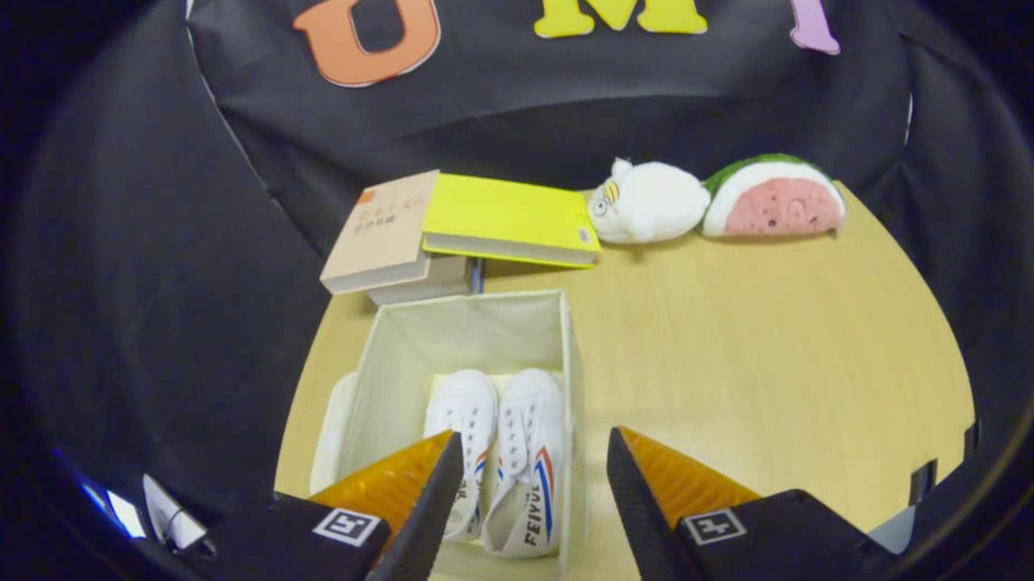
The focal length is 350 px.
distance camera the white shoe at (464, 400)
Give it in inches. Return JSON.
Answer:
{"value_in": 14.1}
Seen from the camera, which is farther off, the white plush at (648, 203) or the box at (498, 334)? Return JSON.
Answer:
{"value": "white plush"}
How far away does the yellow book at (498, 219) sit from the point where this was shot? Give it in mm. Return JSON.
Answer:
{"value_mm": 498}
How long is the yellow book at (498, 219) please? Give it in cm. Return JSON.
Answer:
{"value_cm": 25.6}
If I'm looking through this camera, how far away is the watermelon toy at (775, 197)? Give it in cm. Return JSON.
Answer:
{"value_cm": 43.5}
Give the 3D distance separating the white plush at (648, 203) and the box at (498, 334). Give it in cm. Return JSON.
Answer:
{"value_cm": 30.9}
